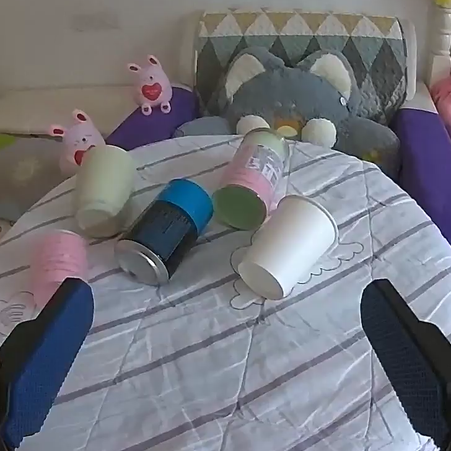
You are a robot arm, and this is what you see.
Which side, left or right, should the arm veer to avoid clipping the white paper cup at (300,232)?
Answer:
left
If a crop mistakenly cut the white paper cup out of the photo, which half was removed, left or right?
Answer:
right
